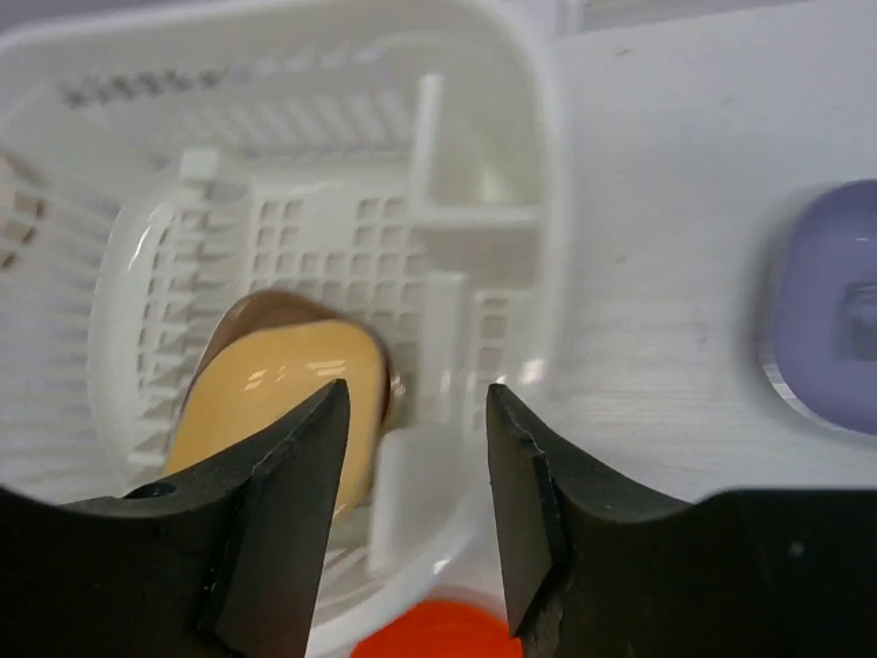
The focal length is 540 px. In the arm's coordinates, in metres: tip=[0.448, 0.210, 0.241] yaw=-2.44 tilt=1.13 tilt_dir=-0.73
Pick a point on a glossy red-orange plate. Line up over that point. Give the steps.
Glossy red-orange plate: at (440, 629)
Where the gripper would land: (523, 432)
Gap right in the image ≈ -0.054 m
Gap up in the image ≈ -0.124 m
Image right, in the arm's axes = (cos(yaw), sin(yaw)) = (cos(-2.44), sin(-2.44)) = (-0.764, -0.645)
Image up, in the arm's axes = (-sin(yaw), cos(yaw)) = (0.645, -0.764)
Move = gap right × image right + gap up × image up = -0.054 × (-0.764, -0.645) + (-0.124) × (0.645, -0.764) = (-0.039, 0.130) m
New position = tip + move = (0.448, 0.210) + (-0.039, 0.130) = (0.409, 0.340) m
Distance to move = √((-0.039)² + 0.130²) = 0.136 m
Lined up before moving (within 0.02 m)? 0.136 ≥ 0.02, so no
